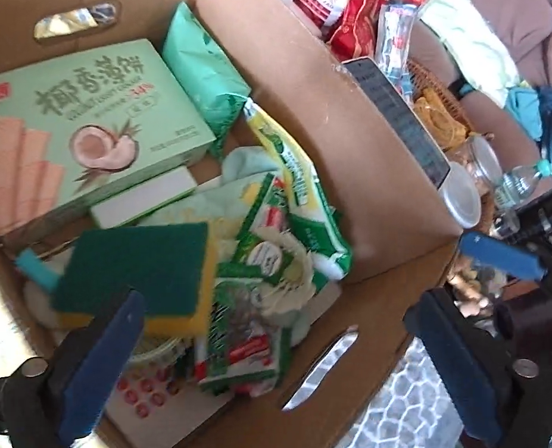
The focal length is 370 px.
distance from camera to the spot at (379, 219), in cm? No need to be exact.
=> 31 cm
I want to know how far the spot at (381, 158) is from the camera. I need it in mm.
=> 283 mm
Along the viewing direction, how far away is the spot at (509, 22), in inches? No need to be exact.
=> 43 in
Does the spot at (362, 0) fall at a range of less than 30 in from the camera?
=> yes
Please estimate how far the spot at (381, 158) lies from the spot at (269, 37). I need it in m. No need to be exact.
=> 0.14 m
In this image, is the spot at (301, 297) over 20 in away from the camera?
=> no
